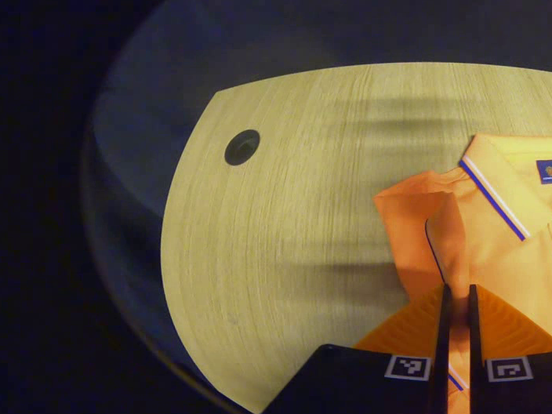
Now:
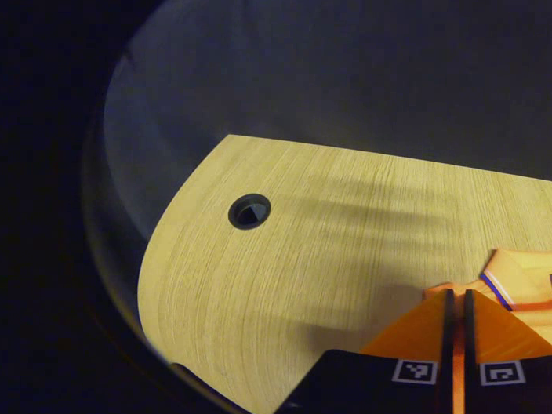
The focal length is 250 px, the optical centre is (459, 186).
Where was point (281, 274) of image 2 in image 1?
[275, 194]
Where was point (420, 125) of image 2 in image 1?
[386, 29]
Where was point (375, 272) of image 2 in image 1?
[357, 173]
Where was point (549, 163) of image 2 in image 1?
[532, 51]
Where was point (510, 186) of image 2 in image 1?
[493, 77]
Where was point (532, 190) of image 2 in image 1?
[518, 80]
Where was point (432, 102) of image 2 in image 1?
[391, 6]
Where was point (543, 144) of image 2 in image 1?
[520, 32]
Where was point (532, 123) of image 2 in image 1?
[502, 11]
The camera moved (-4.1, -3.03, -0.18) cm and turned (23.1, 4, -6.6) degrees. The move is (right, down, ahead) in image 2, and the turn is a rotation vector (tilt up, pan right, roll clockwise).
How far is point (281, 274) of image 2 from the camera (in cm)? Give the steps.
In image 1: (275, 194)
Lens distortion: too large to triangulate
Depth ≈ 18.9 cm
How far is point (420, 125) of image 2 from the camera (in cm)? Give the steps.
In image 1: (386, 29)
Lens distortion: too large to triangulate
Depth ≈ 31.2 cm
